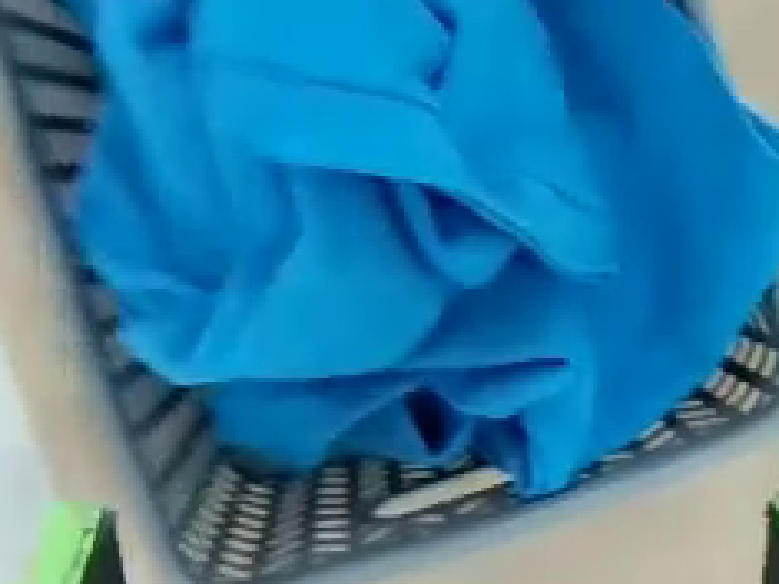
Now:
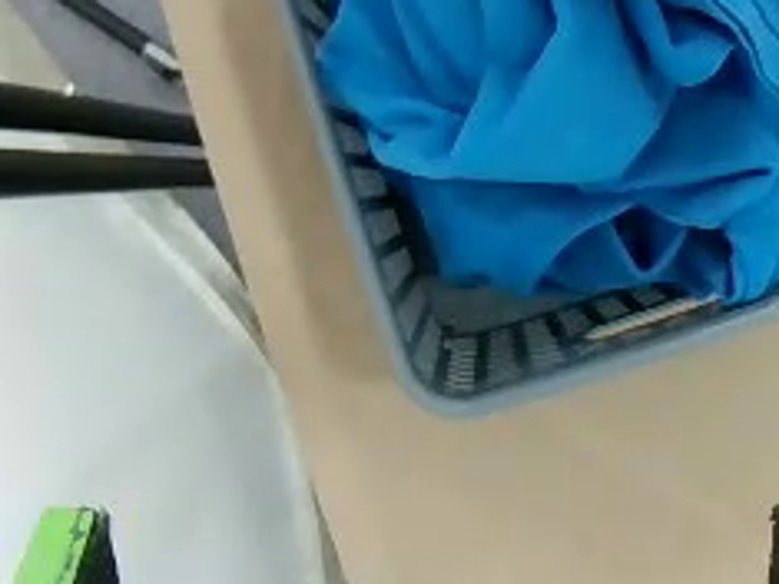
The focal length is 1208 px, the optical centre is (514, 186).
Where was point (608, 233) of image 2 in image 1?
[395, 411]
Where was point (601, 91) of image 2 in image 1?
[360, 290]
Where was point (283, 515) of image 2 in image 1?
hidden
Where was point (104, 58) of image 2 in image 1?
out of view
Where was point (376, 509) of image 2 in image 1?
out of view
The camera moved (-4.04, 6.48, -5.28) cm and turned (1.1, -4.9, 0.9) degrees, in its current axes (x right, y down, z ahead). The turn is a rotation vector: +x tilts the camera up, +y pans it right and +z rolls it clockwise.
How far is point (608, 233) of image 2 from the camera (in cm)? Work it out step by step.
In image 1: (395, 411)
Lens distortion: small
Without the rotation = (395, 411) rotated by (-1.1, 4.9, -0.9) degrees = (502, 435)
Parallax in y = 435 - 233 = 202 px
Pixels from centre = 435 - 186 = 249 px
Depth = (focal length * move down - pixels from centre * move ahead) / parallax = (1208 * 6.48 - 249 * (-5.28)) / 202 = (7827.84 - (-1314.72)) / 202 = 9142.56 / 202 = 45.3 cm
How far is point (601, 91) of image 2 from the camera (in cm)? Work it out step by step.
In image 1: (360, 290)
Lens distortion: small
Without the rotation = (360, 290) rotated by (-1.1, 4.9, -0.9) degrees = (466, 314)
Parallax in y = 314 - 91 = 223 px
Pixels from centre = 314 - 186 = 128 px
Depth = (focal length * move down - pixels from centre * move ahead) / parallax = (1208 * 6.48 - 128 * (-5.28)) / 223 = (7827.84 - (-675.84)) / 223 = 8503.68 / 223 = 38.1 cm
